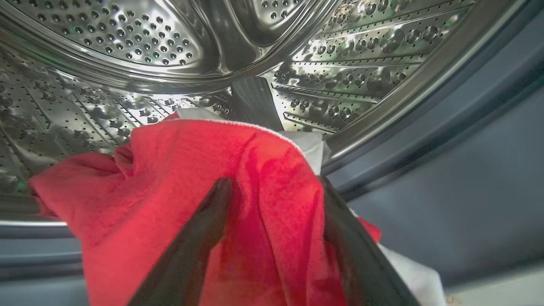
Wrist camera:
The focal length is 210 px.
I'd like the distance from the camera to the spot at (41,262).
The spot at (41,262) sits about 12.6 cm away.
